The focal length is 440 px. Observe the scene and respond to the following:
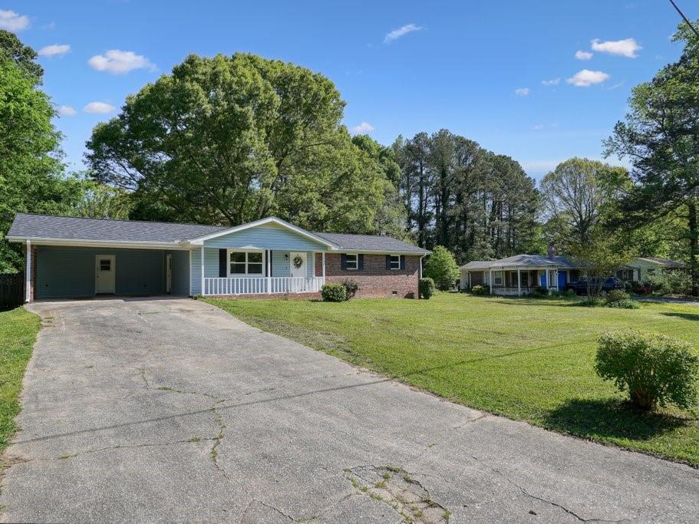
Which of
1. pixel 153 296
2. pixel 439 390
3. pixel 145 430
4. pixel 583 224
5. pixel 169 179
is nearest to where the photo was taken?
pixel 145 430

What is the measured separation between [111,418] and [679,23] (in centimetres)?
3992

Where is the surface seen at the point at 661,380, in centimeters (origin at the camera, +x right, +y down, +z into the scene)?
(379, 144, 541)

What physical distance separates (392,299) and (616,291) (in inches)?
482

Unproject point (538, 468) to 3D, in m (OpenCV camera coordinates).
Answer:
(1.78, 1.95, 4.18)

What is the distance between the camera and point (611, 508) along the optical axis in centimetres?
348

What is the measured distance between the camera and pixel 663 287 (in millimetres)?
35415

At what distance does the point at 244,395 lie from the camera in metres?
6.24

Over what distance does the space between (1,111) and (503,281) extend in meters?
38.4

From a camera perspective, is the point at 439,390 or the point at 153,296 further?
the point at 153,296

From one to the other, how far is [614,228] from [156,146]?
36.4 metres

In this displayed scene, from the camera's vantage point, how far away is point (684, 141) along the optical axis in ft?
102

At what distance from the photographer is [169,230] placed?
20949 mm

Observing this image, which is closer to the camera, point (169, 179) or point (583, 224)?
point (169, 179)

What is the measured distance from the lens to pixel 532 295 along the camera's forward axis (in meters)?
34.9

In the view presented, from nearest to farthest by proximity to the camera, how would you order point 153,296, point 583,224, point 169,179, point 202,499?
point 202,499 < point 153,296 < point 169,179 < point 583,224

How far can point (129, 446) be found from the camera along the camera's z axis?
173 inches

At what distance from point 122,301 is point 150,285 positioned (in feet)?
19.7

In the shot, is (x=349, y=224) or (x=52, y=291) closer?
(x=52, y=291)

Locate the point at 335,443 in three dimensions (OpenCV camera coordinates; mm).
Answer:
(-148, 1919, 4655)

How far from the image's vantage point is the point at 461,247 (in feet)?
173

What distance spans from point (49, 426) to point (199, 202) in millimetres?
29461

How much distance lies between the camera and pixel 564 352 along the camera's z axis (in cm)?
984
